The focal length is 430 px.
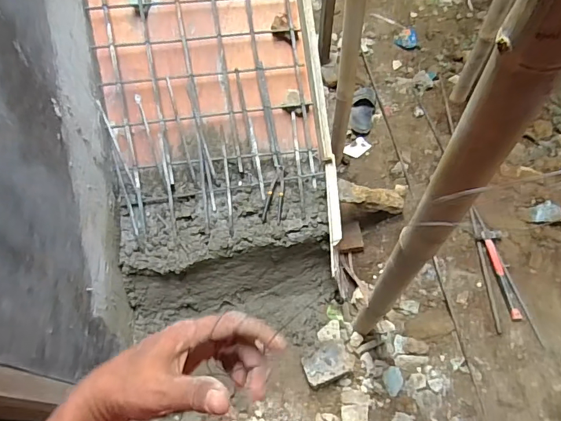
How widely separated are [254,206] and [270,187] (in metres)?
0.088

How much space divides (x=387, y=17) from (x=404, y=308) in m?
1.558

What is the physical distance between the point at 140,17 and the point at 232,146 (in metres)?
0.550

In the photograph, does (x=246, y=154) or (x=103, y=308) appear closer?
(x=103, y=308)

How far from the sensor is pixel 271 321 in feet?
5.069

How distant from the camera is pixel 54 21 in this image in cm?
115.0

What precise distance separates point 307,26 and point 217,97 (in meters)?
0.409

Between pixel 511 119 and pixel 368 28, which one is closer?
pixel 511 119

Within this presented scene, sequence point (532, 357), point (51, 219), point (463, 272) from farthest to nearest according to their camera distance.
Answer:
1. point (463, 272)
2. point (532, 357)
3. point (51, 219)

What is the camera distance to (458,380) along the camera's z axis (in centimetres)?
140.7

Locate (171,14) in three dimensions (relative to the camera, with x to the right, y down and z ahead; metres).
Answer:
(-0.388, -0.694, 1.505)

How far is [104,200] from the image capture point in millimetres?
1368

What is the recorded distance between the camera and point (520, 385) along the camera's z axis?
136.1 centimetres

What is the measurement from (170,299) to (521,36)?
4.532 feet

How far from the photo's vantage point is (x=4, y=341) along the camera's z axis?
738 millimetres

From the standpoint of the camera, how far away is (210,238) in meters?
1.450

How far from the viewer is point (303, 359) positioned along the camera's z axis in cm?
139.2

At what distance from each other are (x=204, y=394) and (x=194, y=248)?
3.701 ft

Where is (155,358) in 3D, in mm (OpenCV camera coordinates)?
(-99, 116, 343)

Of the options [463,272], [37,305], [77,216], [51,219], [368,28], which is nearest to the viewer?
[37,305]

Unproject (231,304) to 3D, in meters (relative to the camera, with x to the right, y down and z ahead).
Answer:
(-0.177, 0.334, 1.551)

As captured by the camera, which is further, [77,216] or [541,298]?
[541,298]

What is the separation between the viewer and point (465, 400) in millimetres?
1378
